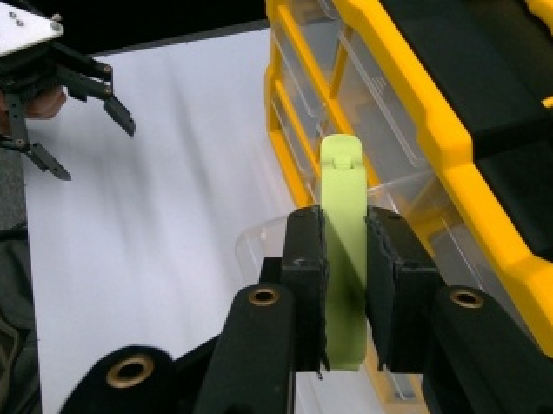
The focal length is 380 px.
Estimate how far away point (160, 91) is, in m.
0.568
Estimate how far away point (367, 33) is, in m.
0.218
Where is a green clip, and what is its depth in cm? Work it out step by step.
Pixel: (341, 253)
Edges: (343, 134), (343, 369)
Apparent span = 369 - 134 = 235 px
True span: about 5.5 cm
Distance from the camera = focal length * true span / apparent span = 380 * 5.5 / 235 = 8.9 cm
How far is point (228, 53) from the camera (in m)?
0.617
